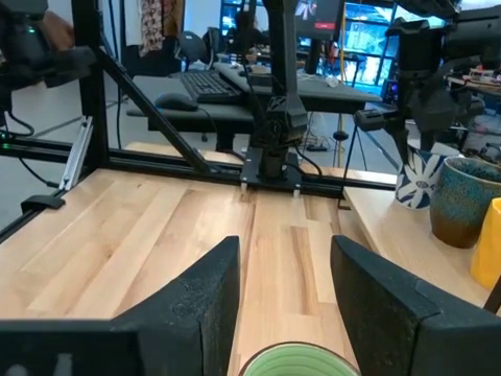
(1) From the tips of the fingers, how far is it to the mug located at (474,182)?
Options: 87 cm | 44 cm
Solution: 44 cm
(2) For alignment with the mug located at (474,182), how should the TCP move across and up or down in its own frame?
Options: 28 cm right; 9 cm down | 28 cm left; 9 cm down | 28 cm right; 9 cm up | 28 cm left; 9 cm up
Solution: 28 cm right; 9 cm down
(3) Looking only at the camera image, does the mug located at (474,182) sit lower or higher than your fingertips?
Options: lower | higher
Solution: higher
